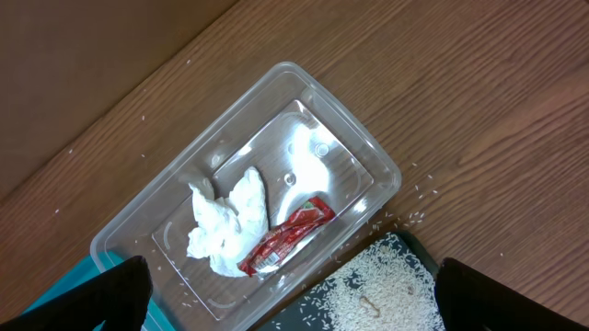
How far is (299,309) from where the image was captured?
1.280 ft

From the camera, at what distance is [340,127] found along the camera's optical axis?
1.165ft

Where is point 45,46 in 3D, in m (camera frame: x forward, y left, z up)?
(0.311, 0.259, 0.124)

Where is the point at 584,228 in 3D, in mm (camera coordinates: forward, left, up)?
(371, -367, -81)

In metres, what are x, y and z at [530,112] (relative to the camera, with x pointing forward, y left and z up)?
(0.393, -0.317, 0.068)

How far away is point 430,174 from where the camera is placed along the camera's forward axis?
400mm

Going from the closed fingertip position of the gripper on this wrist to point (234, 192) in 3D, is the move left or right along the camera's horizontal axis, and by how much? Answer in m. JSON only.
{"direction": "left", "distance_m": 0.077}

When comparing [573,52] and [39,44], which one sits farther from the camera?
[573,52]

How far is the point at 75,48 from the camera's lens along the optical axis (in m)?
0.336

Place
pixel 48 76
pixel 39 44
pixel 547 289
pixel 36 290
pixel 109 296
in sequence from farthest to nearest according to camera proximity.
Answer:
pixel 36 290 > pixel 547 289 > pixel 48 76 > pixel 39 44 > pixel 109 296

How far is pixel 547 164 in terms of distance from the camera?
38.4 centimetres

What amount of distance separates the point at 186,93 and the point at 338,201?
0.904 ft

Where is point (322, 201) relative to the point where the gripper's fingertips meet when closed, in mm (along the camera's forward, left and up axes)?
(296, -40, -15)

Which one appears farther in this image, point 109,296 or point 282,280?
point 282,280

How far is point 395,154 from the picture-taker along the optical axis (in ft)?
1.335

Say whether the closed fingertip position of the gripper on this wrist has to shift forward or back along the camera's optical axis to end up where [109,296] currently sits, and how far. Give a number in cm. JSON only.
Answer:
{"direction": "back", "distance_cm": 2.1}

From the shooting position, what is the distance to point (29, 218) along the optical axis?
463 millimetres

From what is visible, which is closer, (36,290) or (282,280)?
(282,280)

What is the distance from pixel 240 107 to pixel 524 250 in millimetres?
397

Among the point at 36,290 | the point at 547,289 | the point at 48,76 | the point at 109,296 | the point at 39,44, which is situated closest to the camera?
the point at 109,296

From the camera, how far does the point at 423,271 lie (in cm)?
37.3

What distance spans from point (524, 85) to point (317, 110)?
28.1 centimetres

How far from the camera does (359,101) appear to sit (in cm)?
42.0

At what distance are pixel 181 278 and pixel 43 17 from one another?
0.343 meters

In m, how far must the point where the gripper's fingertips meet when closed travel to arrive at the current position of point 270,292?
0.316

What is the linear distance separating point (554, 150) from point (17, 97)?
661mm

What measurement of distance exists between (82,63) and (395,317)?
498 millimetres
